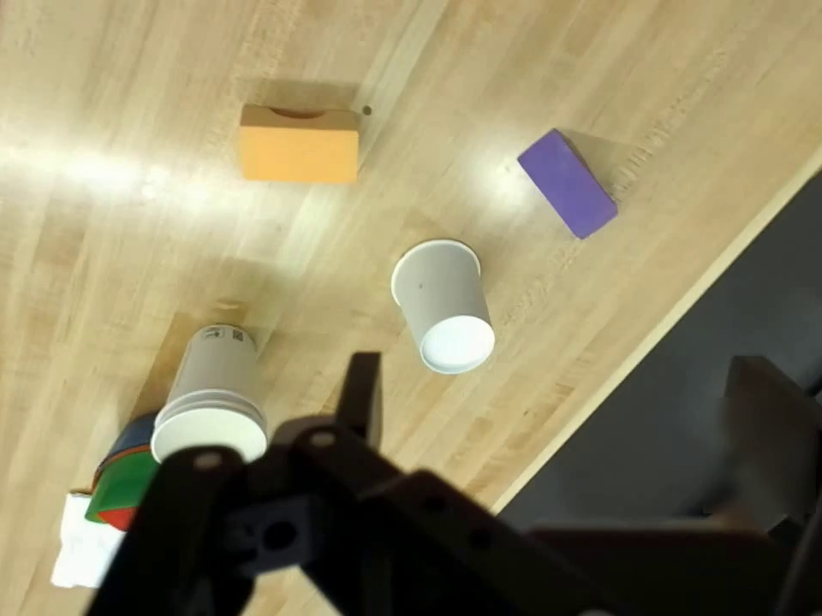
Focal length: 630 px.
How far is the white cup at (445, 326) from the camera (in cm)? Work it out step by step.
True size ≈ 11.2 cm
Endpoints: (428, 240), (455, 373)
Size in the image = √((455 - 428)² + (373 - 240)²) = 136 px
Depth = focal length × true size / size in the image = 630 × 11.2 / 136 = 51.9 cm
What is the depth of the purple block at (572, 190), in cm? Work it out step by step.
True size ≈ 8.7 cm
Endpoints: (535, 142), (600, 227)
Size in the image = √((600 - 535)² + (227 - 142)²) = 107 px
Depth = focal length × true size / size in the image = 630 × 8.7 / 107 = 51.2 cm
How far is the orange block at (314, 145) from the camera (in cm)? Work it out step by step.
True size ≈ 7.7 cm
Endpoints: (238, 142), (358, 147)
Size in the image = √((358 - 238)² + (147 - 142)²) = 120 px
Depth = focal length × true size / size in the image = 630 × 7.7 / 120 = 40.4 cm
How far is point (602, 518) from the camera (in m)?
2.602
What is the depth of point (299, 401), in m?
0.614
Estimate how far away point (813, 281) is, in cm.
202.2
